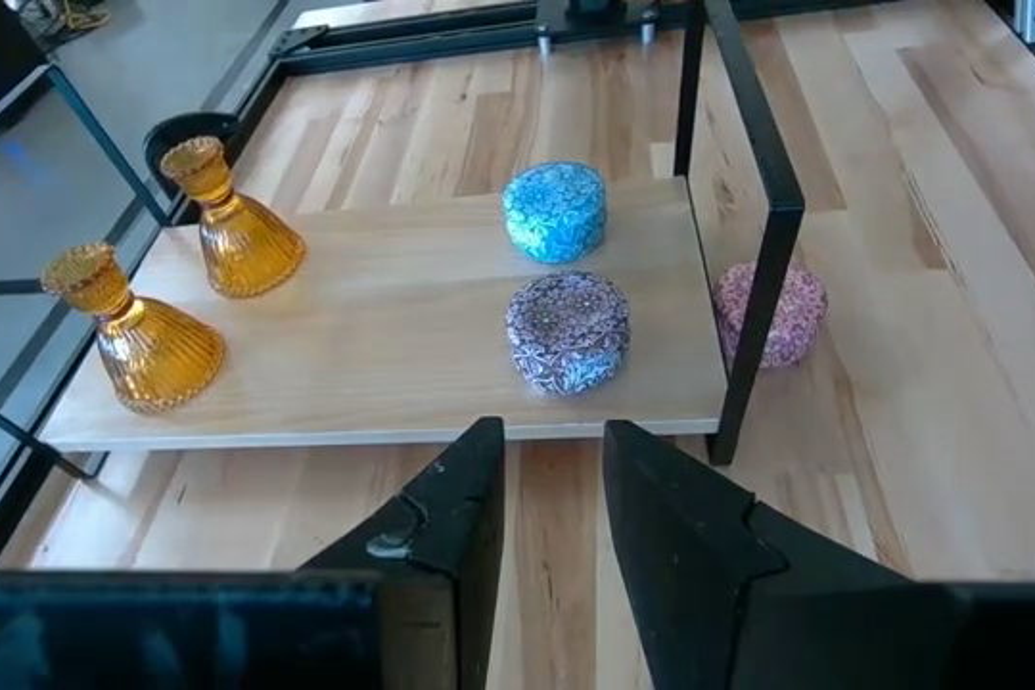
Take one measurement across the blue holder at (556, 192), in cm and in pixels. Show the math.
True size ≈ 5.9 cm
Edges: (505, 211), (604, 211)
Size in the image = 604 − 505 = 99 px
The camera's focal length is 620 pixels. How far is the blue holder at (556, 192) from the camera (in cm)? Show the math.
Depth = focal length × true size / size in the image = 620 × 5.9 / 99 = 36.9 cm
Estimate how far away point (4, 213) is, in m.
2.225
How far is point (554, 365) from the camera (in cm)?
30.3
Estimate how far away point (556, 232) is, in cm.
36.1
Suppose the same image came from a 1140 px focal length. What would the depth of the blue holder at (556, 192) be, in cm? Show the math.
Depth = focal length × true size / size in the image = 1140 × 5.9 / 99 = 67.9 cm
